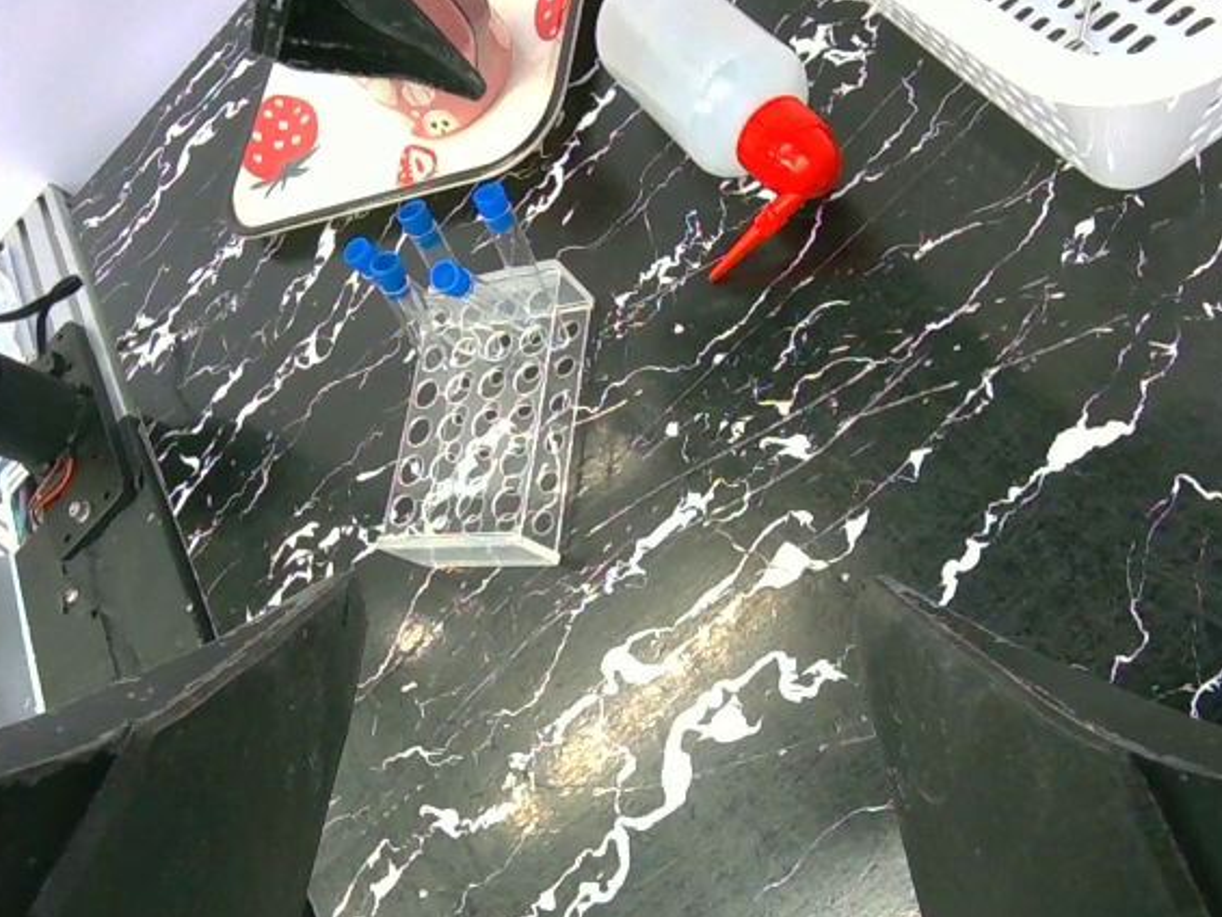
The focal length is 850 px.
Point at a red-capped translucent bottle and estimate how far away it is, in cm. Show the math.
Location: (725, 87)
Endpoints: (664, 128), (800, 61)
Apparent span = √((800 - 664)² + (128 - 61)²) = 152 px
Physical span ≈ 6.3 cm
Depth = focal length × physical span / apparent span = 850 × 6.3 / 152 = 35.2 cm
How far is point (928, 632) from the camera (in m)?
0.114
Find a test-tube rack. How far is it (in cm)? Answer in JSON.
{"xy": [481, 481], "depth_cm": 40.0}
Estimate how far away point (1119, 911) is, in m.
0.071
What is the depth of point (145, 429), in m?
0.552
